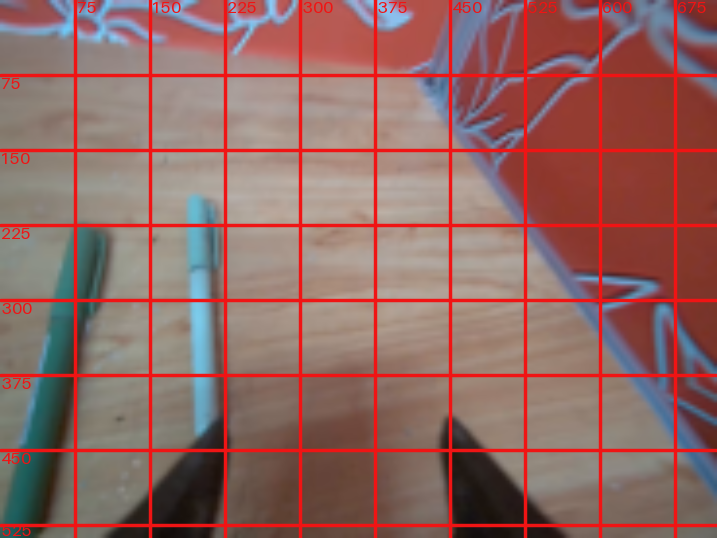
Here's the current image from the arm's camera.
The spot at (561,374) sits 20.1 cm from the camera.
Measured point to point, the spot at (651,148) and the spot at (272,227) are 29.2 cm apart.
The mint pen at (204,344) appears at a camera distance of 14.7 cm.
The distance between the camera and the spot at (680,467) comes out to 18.5 cm.
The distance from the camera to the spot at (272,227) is 21.1 cm.
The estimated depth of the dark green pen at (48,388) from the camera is 11.9 cm.
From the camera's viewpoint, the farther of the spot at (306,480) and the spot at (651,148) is the spot at (651,148).
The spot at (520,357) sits 20.0 cm from the camera.
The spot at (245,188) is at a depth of 22.8 cm.
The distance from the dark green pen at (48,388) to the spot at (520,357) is 24.8 cm.
